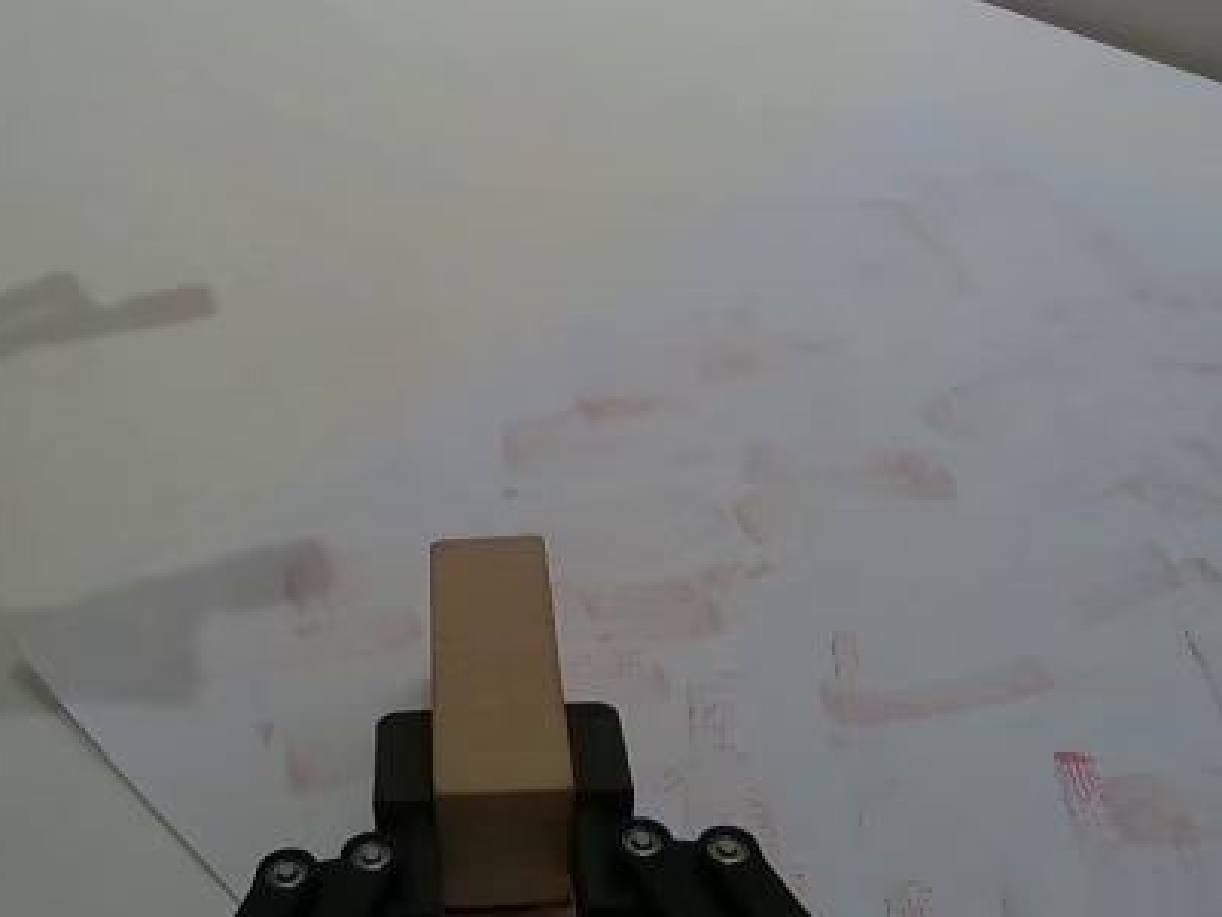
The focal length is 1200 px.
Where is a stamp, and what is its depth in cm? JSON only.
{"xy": [495, 680], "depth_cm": 16.7}
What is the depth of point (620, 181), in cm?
31.7
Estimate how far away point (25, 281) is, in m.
0.274
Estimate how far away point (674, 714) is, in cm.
20.2
